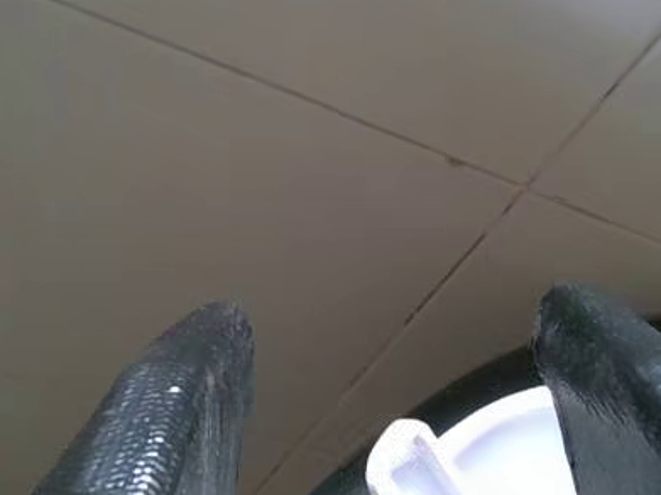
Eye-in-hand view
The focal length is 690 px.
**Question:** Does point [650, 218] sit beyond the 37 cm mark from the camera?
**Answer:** No

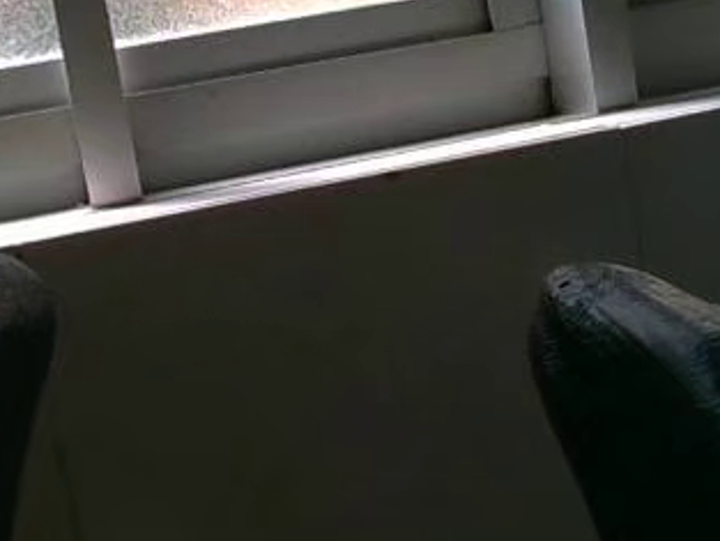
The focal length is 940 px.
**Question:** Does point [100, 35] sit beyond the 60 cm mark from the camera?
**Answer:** No

